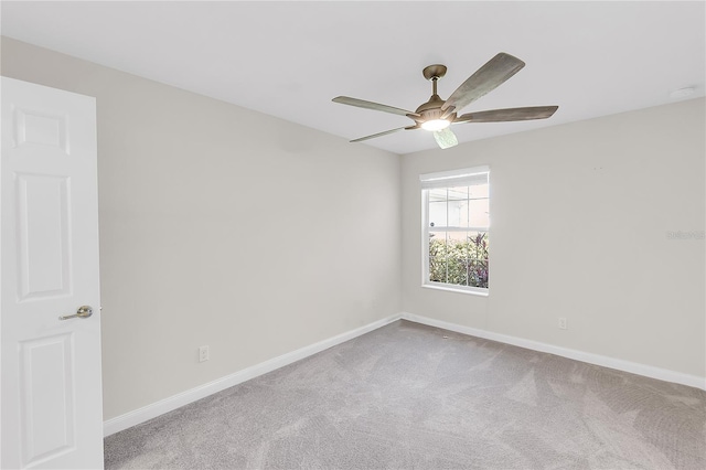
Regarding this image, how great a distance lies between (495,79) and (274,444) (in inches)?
95.8

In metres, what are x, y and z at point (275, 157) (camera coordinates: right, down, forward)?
(-0.74, -0.74, 3.08)

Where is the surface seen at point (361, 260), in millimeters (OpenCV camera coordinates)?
(105, 328, 4090)

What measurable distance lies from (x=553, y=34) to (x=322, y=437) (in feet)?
9.08

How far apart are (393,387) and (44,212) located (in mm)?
2619

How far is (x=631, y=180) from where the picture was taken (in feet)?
9.73

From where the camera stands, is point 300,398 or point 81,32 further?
point 300,398

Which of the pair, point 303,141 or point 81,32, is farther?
point 303,141

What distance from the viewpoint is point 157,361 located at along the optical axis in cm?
236

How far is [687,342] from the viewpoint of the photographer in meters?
2.75

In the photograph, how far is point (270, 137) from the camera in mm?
3035

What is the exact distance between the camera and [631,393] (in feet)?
8.60

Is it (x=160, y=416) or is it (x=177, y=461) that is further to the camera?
(x=160, y=416)

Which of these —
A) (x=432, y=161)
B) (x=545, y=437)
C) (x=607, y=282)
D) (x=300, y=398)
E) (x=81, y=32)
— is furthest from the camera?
(x=432, y=161)

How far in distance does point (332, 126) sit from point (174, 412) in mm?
2845

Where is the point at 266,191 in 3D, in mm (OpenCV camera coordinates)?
(-807, -406, 3010)

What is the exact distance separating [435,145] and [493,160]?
739 millimetres

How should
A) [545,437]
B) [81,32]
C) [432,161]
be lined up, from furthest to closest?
[432,161] > [545,437] > [81,32]

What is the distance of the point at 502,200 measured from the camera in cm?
375

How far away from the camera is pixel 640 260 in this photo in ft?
9.68

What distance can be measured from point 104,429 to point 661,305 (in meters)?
4.47

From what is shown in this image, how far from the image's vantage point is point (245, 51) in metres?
1.94

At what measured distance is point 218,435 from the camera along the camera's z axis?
2123mm
